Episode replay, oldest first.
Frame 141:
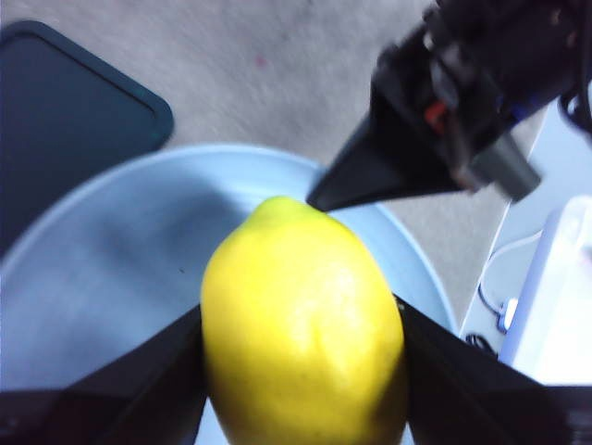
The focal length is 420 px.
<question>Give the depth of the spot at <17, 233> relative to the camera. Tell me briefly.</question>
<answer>Close to 29.2 cm.</answer>
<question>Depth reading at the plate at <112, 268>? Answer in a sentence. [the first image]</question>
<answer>It's 23.2 cm away.</answer>
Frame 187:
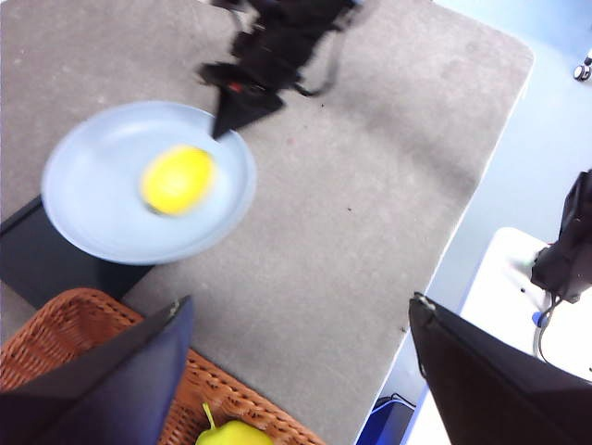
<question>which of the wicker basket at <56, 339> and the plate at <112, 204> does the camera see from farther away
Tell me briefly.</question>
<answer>Farther: the plate</answer>
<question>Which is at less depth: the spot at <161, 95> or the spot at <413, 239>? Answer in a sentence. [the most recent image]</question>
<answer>It's the spot at <413, 239>.</answer>
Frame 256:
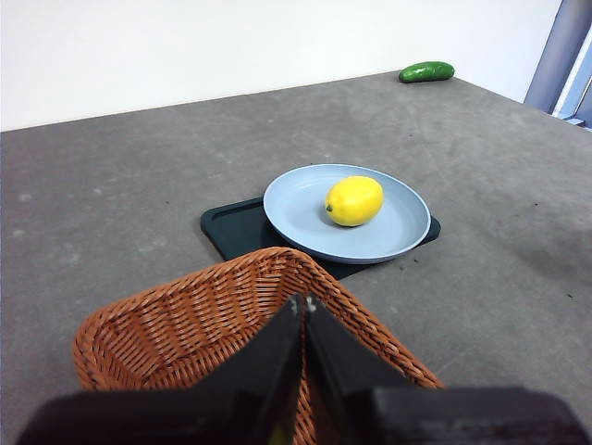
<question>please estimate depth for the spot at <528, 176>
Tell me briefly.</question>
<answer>About 68.1 cm.</answer>
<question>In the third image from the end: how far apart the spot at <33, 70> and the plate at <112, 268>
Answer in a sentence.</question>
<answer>It's about 21.0 cm.</answer>
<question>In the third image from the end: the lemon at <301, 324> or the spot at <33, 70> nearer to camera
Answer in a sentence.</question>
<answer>The lemon at <301, 324> is the nearer one.</answer>
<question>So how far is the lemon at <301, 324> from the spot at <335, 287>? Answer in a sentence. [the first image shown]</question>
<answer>I'd say 1.1 cm.</answer>
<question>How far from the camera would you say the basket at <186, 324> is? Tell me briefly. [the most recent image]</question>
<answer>Looks like 34.3 cm.</answer>
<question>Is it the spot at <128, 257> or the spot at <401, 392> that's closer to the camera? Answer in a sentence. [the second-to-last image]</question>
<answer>The spot at <401, 392> is closer to the camera.</answer>
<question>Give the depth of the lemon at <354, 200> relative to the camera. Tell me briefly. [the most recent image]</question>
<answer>49.2 cm or so.</answer>
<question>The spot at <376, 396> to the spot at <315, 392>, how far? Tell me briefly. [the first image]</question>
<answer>Roughly 1.4 cm.</answer>
